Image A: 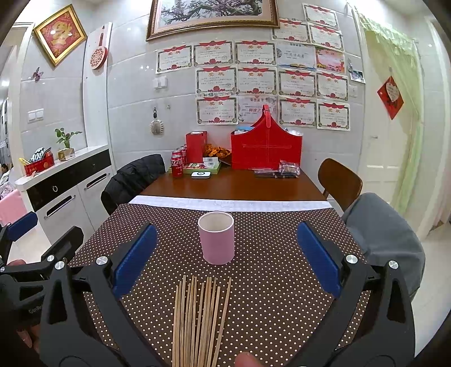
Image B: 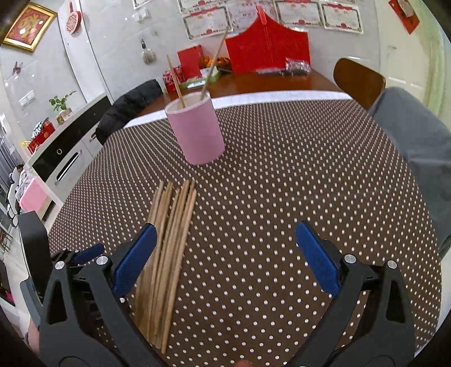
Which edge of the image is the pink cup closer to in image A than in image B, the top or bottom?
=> bottom
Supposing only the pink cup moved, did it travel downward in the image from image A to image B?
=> no
